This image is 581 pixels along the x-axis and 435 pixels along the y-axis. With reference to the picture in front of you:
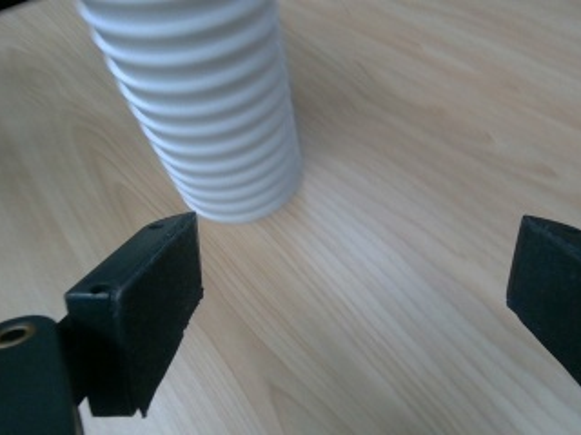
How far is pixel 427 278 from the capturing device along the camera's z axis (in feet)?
0.723

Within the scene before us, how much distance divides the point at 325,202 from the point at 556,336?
189 millimetres

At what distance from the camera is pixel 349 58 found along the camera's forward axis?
356 mm

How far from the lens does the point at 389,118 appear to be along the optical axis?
30.3 centimetres

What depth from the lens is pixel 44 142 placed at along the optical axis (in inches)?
13.11

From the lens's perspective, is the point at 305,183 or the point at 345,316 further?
the point at 305,183

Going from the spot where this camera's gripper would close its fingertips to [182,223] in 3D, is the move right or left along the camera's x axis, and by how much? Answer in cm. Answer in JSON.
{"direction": "left", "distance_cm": 4.0}

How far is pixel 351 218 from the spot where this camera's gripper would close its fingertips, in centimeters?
14.2

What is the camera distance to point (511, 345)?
0.193 m

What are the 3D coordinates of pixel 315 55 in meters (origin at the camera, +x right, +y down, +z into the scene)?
(0.024, -0.151, 0.366)

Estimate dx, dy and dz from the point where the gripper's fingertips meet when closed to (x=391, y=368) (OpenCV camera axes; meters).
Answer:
(0.035, 0.068, 0.084)

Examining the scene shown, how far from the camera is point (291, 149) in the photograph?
24.4 centimetres

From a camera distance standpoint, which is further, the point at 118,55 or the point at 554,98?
the point at 554,98

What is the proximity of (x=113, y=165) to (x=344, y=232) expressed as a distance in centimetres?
18.5

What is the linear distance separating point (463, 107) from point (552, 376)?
202mm

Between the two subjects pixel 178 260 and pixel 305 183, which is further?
pixel 305 183

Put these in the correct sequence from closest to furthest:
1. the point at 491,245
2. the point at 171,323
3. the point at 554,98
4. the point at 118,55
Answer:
the point at 171,323
the point at 118,55
the point at 491,245
the point at 554,98

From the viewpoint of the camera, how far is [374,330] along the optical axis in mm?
207

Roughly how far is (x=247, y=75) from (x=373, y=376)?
158 millimetres

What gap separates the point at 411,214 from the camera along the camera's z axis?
0.811ft

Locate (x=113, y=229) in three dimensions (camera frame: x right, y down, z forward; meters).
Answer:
(-0.118, 0.008, 0.270)

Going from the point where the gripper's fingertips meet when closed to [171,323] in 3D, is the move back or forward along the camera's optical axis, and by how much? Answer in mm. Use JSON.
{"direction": "back", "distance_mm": 28}

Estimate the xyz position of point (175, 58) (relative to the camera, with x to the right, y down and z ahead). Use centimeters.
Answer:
(-4.8, -6.6, 16.7)

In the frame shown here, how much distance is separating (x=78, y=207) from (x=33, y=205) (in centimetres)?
3.5

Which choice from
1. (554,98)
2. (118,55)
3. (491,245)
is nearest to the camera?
(118,55)

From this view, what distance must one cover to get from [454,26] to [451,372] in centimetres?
32.9

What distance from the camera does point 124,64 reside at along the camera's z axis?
0.177 metres
